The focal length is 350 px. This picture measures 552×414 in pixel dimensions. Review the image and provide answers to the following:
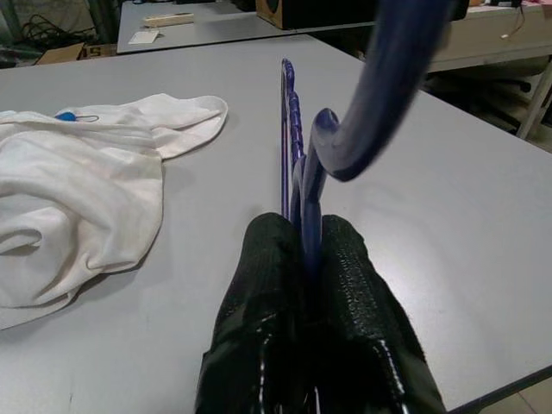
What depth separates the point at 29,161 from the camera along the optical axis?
0.22 metres

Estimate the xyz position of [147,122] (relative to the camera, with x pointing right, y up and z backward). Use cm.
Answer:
(-13.6, 8.6, -37.1)

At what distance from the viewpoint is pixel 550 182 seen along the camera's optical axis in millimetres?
302

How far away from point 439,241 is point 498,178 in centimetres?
11.6

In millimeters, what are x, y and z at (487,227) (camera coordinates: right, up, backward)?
(155, -18, -254)

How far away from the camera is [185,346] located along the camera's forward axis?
0.600ft

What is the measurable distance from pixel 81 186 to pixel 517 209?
0.32 metres

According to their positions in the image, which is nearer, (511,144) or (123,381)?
(123,381)

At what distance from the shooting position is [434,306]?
0.20m

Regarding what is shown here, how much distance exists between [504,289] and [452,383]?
0.252ft

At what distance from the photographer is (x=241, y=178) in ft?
1.02

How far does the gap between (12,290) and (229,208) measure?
5.69 inches

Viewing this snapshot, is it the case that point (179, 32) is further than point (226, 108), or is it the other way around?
point (179, 32)

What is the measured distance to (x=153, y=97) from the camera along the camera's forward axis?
0.46 metres

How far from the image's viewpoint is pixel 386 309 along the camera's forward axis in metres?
0.06

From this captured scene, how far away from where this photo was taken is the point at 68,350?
0.18m

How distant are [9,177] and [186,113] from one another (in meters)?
0.23

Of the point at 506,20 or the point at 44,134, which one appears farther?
the point at 506,20

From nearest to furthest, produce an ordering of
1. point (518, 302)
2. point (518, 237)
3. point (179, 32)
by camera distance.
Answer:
point (518, 302)
point (518, 237)
point (179, 32)

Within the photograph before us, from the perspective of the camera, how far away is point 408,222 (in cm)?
25.9

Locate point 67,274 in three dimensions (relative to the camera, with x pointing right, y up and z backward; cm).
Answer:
(-12.1, -4.1, -20.1)

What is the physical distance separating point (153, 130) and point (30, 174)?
6.28 inches

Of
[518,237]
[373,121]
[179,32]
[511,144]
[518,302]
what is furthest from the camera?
[179,32]
